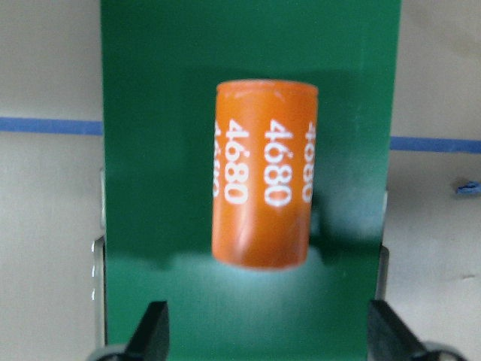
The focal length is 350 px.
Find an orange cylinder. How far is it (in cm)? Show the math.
Pixel: (266, 118)
Edge pixels: (259, 267), (267, 80)
Apparent span = sqrt((267 - 259)^2 + (267 - 80)^2) = 187 px
Real span: about 7.8 cm
Depth = focal length * real span / apparent span = 350 * 7.8 / 187 = 14.6 cm
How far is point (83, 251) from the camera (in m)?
0.26
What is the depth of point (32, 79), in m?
0.24
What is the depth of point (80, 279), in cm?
26.0
